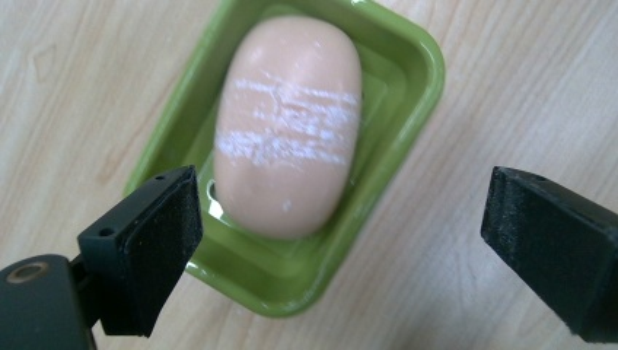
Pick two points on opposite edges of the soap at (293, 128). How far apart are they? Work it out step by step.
Real size ≈ 5.5 cm
Edge pixels: (219, 114), (357, 140)
Apparent size = √((357 - 219)² + (140 - 114)²) = 140 px
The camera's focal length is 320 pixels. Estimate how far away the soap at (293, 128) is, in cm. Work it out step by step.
Distance = focal length × real size / apparent size = 320 × 5.5 / 140 = 12.6 cm
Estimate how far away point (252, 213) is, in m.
0.124
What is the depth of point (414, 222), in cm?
15.6
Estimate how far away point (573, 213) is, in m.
0.068
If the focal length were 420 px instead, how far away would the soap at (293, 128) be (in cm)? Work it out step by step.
Distance = focal length × real size / apparent size = 420 × 5.5 / 140 = 16.5 cm
